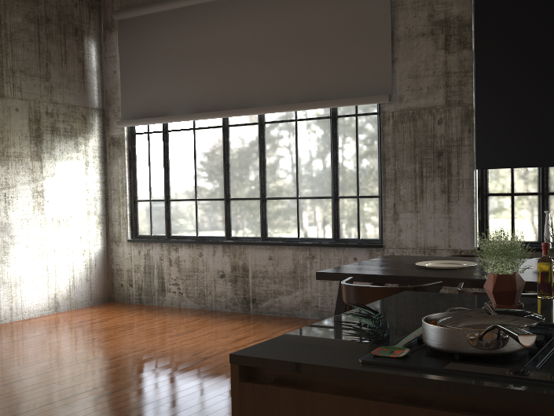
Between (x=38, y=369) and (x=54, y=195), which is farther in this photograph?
(x=54, y=195)

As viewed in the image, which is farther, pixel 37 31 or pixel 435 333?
pixel 37 31

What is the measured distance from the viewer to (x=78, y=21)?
416 inches

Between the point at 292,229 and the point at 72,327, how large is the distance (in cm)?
314

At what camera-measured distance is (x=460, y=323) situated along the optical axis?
1.69m

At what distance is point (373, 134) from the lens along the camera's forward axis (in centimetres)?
873

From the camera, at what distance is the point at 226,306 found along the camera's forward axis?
9.89 meters

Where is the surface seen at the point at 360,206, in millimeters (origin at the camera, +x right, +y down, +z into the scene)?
(1061, -19, 8859)

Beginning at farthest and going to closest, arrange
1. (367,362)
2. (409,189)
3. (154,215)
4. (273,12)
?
(154,215) > (273,12) > (409,189) > (367,362)

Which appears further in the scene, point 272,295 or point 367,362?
point 272,295

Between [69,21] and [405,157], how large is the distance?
5.50 metres

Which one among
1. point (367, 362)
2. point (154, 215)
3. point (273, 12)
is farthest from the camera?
point (154, 215)

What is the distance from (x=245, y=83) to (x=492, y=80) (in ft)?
10.9

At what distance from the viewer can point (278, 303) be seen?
943 centimetres

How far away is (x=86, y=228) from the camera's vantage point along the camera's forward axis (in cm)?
1064

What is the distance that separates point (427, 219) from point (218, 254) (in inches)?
124

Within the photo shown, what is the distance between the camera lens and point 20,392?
237 inches

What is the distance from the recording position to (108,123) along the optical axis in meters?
11.0

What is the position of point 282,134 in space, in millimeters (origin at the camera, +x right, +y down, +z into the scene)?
(75, -986, 9432)

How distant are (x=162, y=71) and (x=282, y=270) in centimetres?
348

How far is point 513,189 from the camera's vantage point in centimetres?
784

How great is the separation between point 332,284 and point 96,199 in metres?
4.12

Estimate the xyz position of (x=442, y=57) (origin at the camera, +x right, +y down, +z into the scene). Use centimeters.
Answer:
(192, -175, 813)
